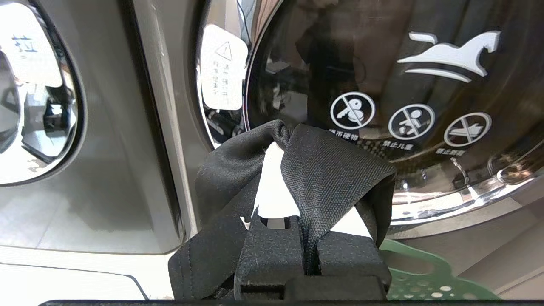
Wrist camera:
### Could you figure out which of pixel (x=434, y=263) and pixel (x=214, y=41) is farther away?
The more distant is pixel (x=434, y=263).

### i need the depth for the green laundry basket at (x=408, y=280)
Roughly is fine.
The depth is 497 mm.

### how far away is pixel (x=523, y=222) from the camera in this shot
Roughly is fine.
Roughly 507 mm from the viewpoint.

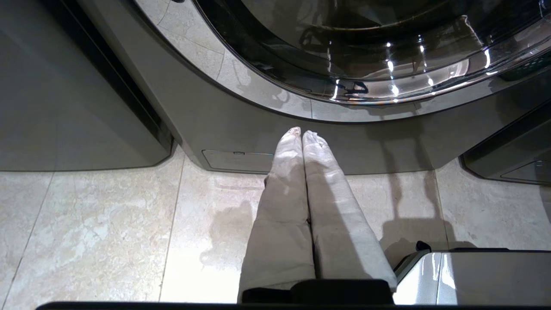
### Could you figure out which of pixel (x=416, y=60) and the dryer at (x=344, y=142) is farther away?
The more distant is the dryer at (x=344, y=142).

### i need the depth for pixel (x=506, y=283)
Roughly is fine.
The depth is 400 mm.

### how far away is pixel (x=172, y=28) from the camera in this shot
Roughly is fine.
Roughly 290 mm from the viewpoint.

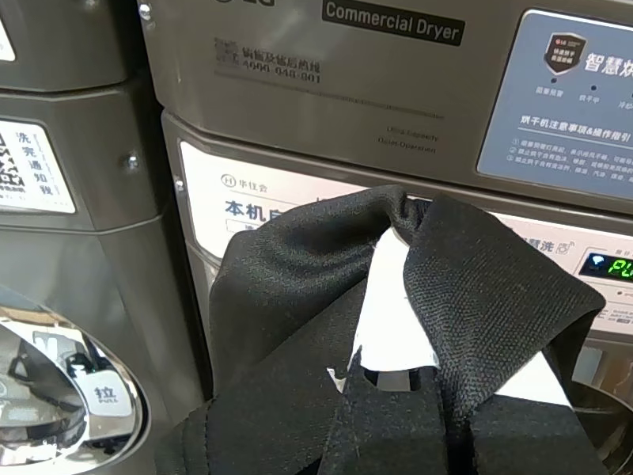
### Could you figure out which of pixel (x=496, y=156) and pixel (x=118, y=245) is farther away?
The more distant is pixel (x=118, y=245).

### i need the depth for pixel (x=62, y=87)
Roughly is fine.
The depth is 383 mm.

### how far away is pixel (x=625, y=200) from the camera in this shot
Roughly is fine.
Roughly 309 mm from the viewpoint.

